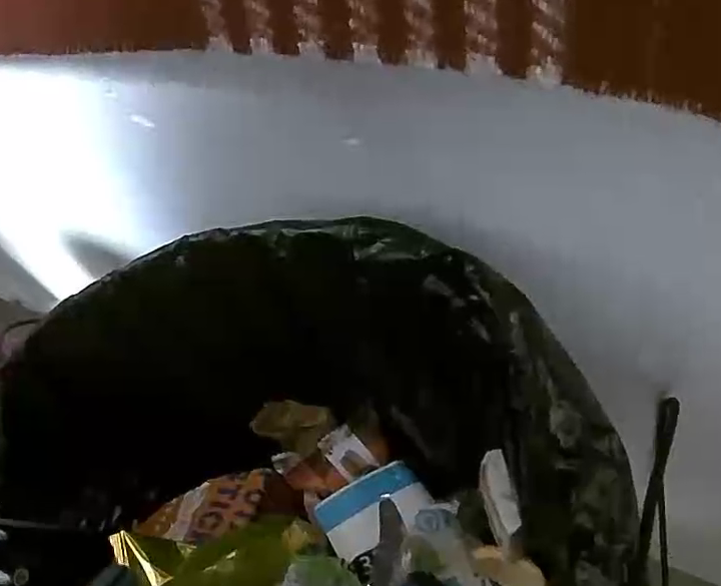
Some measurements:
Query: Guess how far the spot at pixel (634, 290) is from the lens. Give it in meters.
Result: 0.249m
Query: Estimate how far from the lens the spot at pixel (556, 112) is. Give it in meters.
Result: 0.209m
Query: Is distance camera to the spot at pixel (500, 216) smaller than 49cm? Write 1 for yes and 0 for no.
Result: 1
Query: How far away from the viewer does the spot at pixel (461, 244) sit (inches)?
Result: 11.0in
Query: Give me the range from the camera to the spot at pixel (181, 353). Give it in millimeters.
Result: 293mm
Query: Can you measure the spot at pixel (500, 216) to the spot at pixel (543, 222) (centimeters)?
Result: 1.6cm
